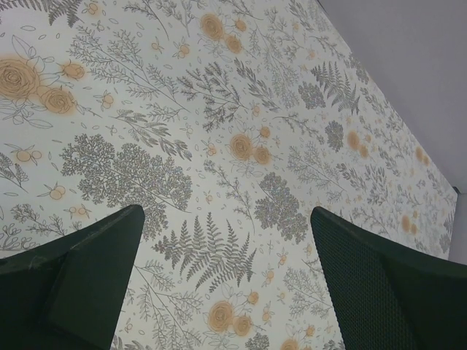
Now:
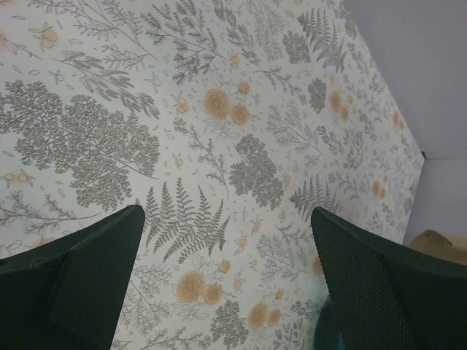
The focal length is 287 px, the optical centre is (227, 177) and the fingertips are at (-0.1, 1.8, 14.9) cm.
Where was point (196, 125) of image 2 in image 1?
[223, 166]
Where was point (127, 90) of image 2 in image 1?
[165, 137]
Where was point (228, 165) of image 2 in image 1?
[253, 200]
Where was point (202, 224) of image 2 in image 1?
[230, 255]
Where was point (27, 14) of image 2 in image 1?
[93, 85]
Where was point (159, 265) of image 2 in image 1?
[191, 292]
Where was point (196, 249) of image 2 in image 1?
[225, 279]
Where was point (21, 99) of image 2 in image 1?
[85, 148]
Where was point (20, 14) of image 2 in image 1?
[89, 86]
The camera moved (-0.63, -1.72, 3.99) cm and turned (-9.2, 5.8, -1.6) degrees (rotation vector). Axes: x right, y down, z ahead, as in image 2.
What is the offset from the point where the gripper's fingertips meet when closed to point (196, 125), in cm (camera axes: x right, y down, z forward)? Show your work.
In image 1: (223, 166)
Lens distortion: small
Corrected for the turn = (223, 166) rotated by (9.2, -5.8, 1.6) degrees = (194, 118)
Shift in y = 118 − 125 = -7 px, too small to triangulate
Depth ≈ 35.6 cm
Right of the camera = (x − centre x) × depth / focal length = (196 − 227) × 35.6 / 287 = -3.8 cm
Down from the camera = (y − centre y) × depth / focal length = (125 − 177) × 35.6 / 287 = -6.5 cm
Offset = (right, down, depth) − fingertips = (-3.8, -6.5, 35.6) − (-0.1, 1.8, 14.9) = (-3.7, -8.3, 20.7) cm
Between the fingers? no
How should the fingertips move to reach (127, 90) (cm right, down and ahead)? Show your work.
In image 1: (165, 137)
Lens distortion: small
Corrected for the turn = (165, 137) rotated by (9.2, -5.8, 1.6) degrees = (133, 84)
Shift in x = 133 − 127 = 6 px, too small to triangulate
Depth ≈ 30.0 cm
Right of the camera ≈ -10.6 cm
Down from the camera ≈ -9.2 cm
Offset = (right, down, depth) − fingertips = (-10.6, -9.2, 30.0) − (-0.1, 1.8, 14.9) = (-10.5, -11.0, 15.1) cm
Between the fingers? no
